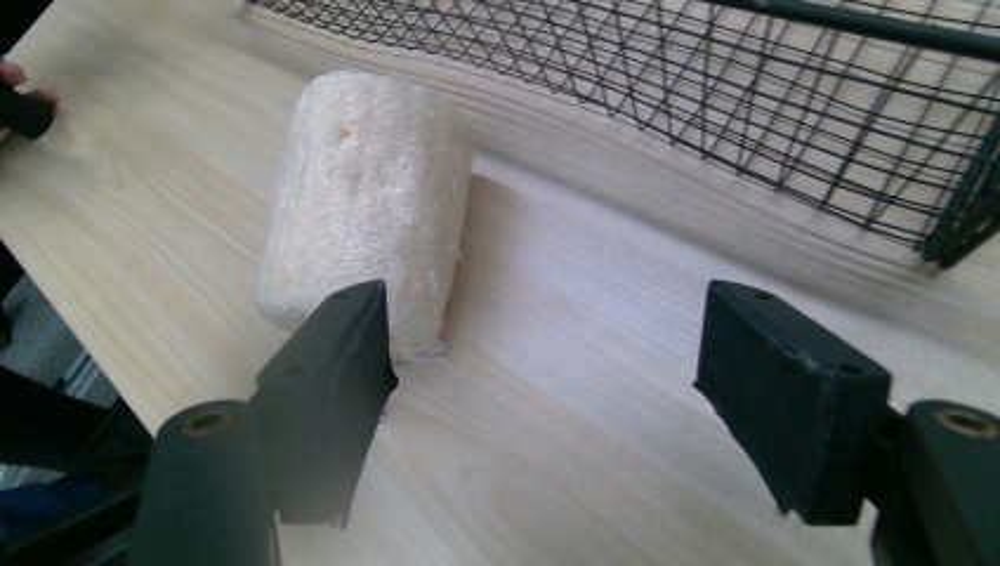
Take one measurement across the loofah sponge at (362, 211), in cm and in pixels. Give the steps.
Actual span ≈ 5.8 cm
Opposite edges: (274, 194), (459, 230)
Span in the image = √((459 − 274)² + (230 − 194)²) = 188 px
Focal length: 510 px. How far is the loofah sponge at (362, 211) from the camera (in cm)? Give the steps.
Distance = focal length × actual span / span in the image = 510 × 5.8 / 188 = 15.7 cm
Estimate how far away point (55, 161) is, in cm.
31.7
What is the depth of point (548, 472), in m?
0.159
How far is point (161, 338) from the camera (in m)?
0.233
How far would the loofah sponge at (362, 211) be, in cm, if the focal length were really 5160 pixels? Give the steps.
Distance = focal length × actual span / span in the image = 5160 × 5.8 / 188 = 159.2 cm
